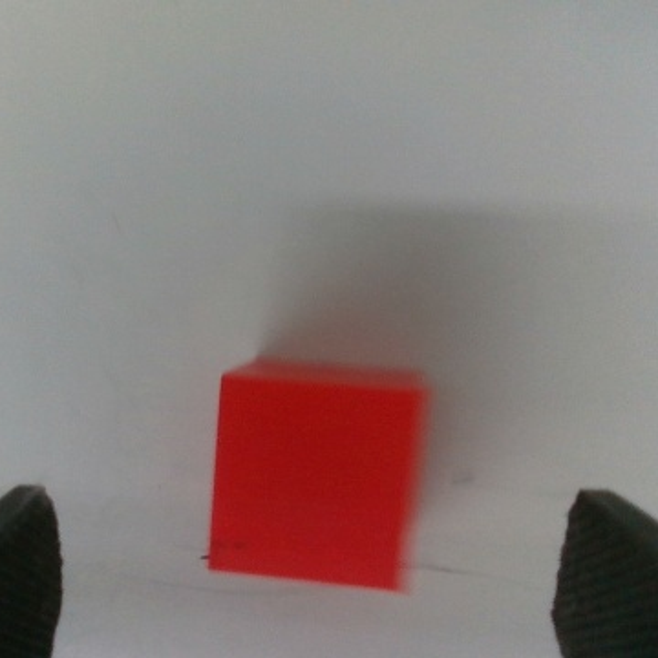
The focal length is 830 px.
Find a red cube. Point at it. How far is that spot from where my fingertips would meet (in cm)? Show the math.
Where the fingertips would meet: pixel (309, 548), depth ≈ 11.9 cm
Red cube: pixel (322, 423), depth ≈ 19.8 cm
Forward = object depth - fingertip depth = 19.8 - 11.9 = 7.9 cm
Right of the fingertips ≈ 0.8 cm
Down from the fingertips ≈ -0.9 cm
Total distance = √(forward² + right² + down²) = √(7.9² + 0.8² + (-0.9)²) = 8.0 cm
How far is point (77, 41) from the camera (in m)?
0.263
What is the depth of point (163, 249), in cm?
26.2
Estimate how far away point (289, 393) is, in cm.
19.9
